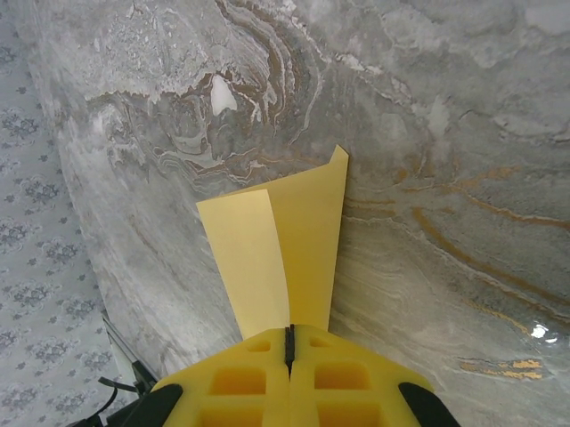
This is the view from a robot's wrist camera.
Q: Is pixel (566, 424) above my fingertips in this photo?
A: no
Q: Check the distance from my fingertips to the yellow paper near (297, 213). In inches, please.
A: 1.7 inches
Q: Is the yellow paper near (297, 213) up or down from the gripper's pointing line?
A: up
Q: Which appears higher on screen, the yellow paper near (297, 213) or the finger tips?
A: the yellow paper near (297, 213)
